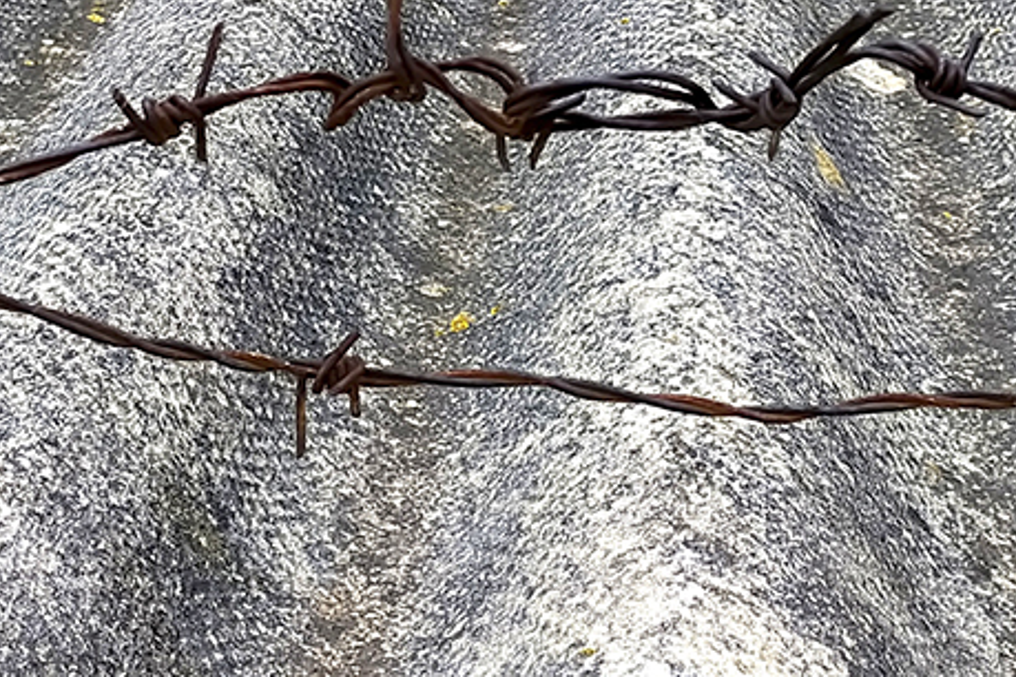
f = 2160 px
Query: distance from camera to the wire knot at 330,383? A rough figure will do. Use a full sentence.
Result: The distance from the camera to the wire knot at 330,383 is 20 in.
